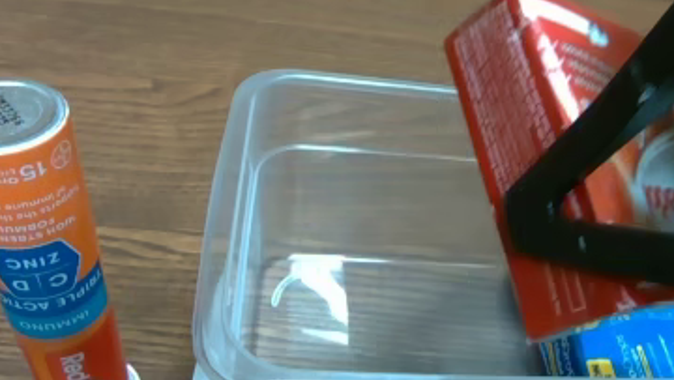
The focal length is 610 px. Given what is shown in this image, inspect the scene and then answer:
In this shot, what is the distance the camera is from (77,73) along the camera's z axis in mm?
381

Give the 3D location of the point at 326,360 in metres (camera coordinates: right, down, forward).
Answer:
(-0.004, 0.072, 0.258)

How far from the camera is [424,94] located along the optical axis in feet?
0.802

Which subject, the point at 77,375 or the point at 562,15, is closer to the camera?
the point at 562,15

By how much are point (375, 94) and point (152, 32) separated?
9.22 inches

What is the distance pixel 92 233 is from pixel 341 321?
0.131m

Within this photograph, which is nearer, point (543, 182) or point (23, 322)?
point (543, 182)

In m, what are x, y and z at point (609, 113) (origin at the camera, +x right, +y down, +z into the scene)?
(0.057, -0.016, 0.121)

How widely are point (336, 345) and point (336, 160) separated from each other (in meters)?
0.080

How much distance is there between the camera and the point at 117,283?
0.906ft

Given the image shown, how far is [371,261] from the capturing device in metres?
0.301

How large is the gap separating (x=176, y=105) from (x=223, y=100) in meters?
0.028

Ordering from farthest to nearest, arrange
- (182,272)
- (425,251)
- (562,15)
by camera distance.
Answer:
(425,251) → (182,272) → (562,15)

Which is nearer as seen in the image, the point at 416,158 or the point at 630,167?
the point at 630,167

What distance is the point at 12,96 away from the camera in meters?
0.148

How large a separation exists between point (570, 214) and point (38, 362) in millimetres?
154

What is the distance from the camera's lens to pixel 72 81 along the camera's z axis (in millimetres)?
376

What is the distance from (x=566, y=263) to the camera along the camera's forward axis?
0.133m

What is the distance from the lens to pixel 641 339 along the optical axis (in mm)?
233

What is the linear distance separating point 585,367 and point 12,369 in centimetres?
22.0

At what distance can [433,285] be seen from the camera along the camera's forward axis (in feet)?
0.960

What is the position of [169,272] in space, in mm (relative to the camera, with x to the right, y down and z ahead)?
(-74, 37, 283)

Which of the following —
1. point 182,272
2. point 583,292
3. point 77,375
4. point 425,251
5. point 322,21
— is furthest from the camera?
point 322,21
